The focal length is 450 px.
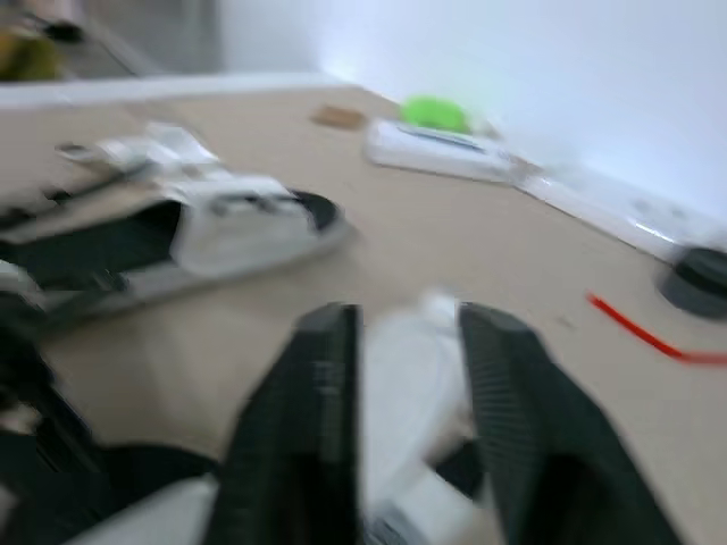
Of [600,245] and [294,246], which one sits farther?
[600,245]

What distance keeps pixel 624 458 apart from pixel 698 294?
16.29 inches

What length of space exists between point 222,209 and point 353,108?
1.710 feet

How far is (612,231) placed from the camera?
19.80 inches

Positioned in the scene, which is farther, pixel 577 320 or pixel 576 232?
pixel 576 232

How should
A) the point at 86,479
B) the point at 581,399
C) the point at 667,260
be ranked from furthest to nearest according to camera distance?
the point at 667,260 → the point at 86,479 → the point at 581,399

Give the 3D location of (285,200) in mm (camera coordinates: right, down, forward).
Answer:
(-60, -57, 340)

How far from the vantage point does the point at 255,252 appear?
339 mm

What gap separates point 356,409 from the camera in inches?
2.56

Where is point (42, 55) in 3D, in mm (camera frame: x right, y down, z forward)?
(-596, -409, 819)

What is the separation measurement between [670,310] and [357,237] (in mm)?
285

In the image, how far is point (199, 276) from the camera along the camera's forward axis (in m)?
0.32

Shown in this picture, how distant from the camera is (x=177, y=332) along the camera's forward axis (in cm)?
28.7

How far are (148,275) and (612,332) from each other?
1.136 feet

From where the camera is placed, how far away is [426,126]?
66.2cm

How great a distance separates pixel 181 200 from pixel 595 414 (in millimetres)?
275

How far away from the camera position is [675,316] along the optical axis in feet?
1.26

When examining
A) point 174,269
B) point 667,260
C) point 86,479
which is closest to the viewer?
point 86,479

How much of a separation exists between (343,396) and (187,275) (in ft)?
0.92

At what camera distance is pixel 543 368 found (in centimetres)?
7.1

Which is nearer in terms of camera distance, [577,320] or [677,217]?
[577,320]

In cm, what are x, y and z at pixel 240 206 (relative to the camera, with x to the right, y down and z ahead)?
(-8.6, -4.8, 31.0)

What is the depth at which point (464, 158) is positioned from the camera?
1.817ft
